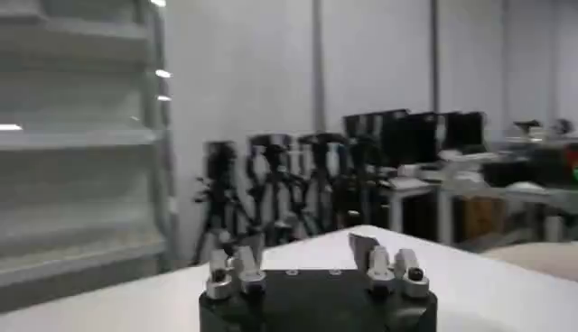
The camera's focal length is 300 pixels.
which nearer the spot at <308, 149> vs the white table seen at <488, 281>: the white table seen at <488, 281>
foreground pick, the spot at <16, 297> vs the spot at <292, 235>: the spot at <16, 297>
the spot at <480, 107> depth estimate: 10 feet
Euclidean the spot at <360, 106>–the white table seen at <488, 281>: 6 feet
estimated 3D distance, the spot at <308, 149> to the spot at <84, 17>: 4 feet
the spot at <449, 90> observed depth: 9 feet
